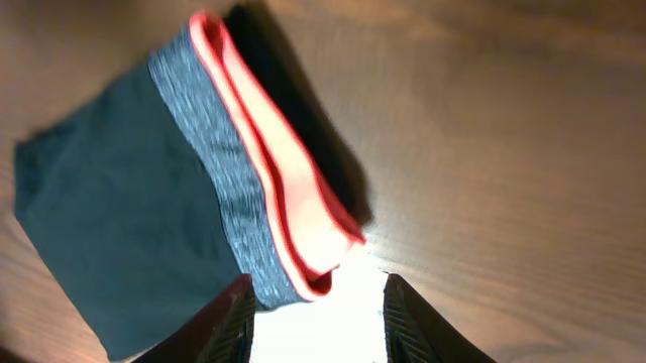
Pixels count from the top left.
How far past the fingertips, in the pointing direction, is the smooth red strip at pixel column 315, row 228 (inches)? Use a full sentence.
The along-axis distance from the fingertips to the smooth red strip at pixel column 315, row 228 works out to 3.8 in.
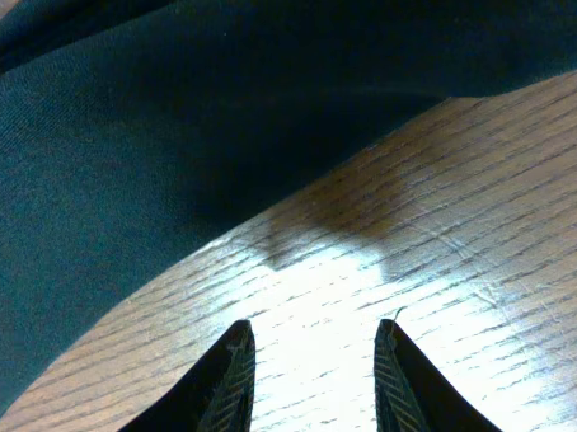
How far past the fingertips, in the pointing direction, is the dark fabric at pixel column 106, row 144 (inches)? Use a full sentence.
The along-axis distance from the fingertips to the dark fabric at pixel column 106, row 144 works out to 1.1 in.
